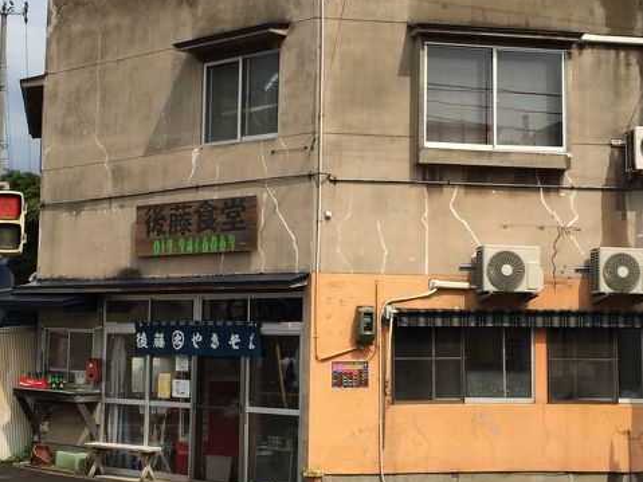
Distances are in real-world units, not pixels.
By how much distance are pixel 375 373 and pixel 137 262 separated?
14.4 ft

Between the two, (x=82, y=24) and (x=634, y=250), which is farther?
(x=82, y=24)

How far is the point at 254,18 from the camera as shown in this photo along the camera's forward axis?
1329cm

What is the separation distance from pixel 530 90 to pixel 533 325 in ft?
11.1

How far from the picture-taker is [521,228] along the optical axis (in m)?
13.0

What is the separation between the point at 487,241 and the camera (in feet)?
42.2

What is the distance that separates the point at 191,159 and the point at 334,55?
280 centimetres

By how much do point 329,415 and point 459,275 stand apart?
269cm

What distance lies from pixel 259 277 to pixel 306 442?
231cm

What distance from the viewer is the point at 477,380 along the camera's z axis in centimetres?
1277

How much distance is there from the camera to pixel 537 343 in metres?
12.9

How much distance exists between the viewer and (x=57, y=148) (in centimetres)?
1570

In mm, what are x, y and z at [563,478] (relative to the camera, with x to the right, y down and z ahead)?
(3347, 3295, 12733)

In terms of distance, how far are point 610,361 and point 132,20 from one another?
913 centimetres

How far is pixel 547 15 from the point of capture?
43.3 feet

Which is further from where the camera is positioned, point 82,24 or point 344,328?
point 82,24

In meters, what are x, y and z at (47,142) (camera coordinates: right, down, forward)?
(-4.83, -1.73, 15.85)

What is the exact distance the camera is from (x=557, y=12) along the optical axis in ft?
43.4

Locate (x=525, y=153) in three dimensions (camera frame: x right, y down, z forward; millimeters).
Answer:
(2871, -1229, 12927)

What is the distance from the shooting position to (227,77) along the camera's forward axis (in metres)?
13.8
